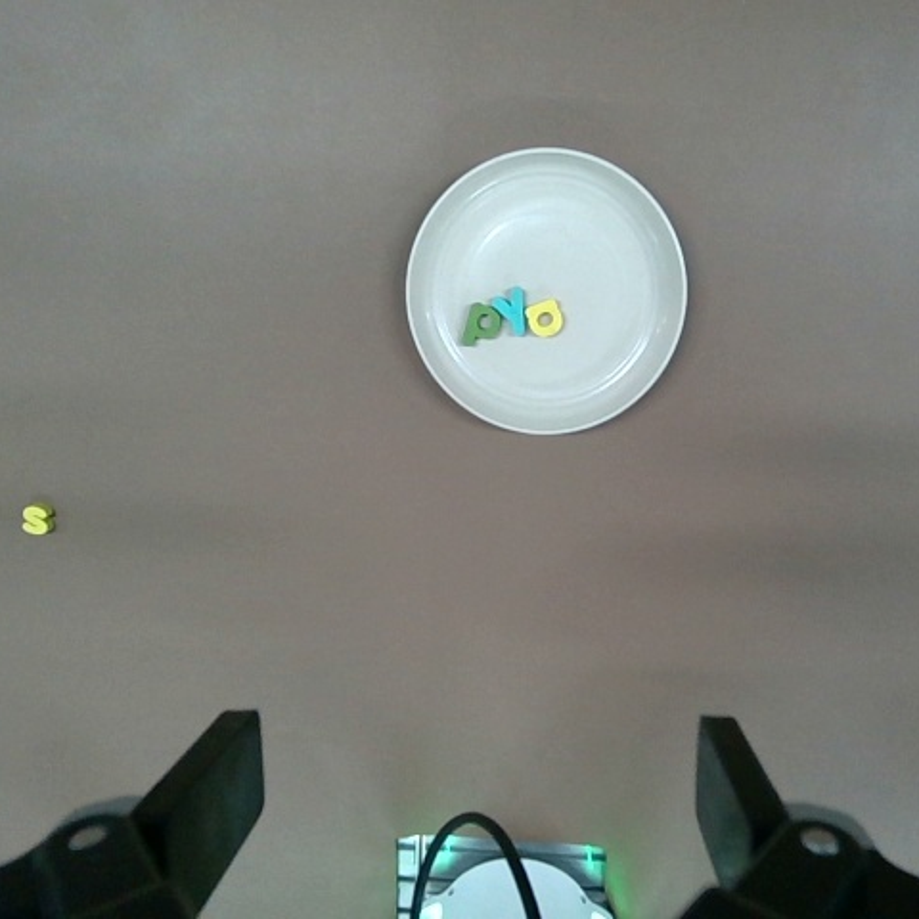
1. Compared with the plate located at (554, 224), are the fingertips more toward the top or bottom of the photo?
bottom
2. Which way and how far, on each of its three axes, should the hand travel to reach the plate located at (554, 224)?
right: 2.8 centimeters, up: 18.5 centimeters and forward: 38.6 centimeters
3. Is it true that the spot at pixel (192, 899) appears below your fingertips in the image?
yes
